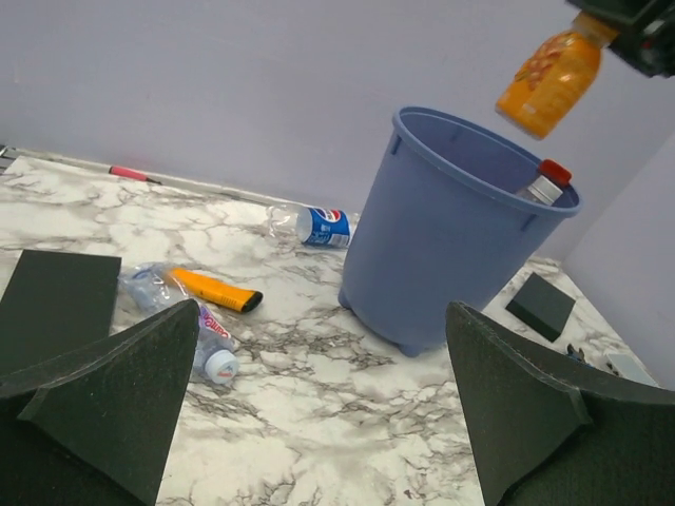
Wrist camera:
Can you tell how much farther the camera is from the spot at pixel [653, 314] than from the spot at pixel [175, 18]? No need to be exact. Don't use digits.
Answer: Twenty-four centimetres.
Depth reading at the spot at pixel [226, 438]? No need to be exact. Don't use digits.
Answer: Forty centimetres.
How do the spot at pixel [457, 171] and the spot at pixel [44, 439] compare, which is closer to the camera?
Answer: The spot at pixel [44, 439].
